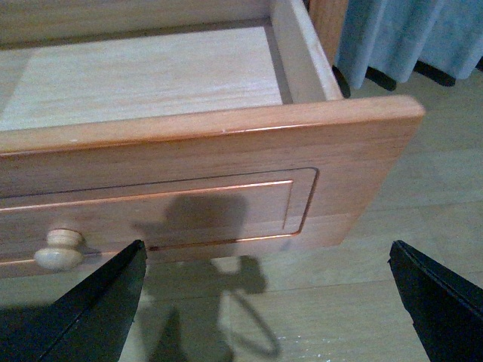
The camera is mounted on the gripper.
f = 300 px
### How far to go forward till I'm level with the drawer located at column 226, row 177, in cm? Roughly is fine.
about 4 centimeters

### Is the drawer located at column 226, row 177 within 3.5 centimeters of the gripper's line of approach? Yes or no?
yes

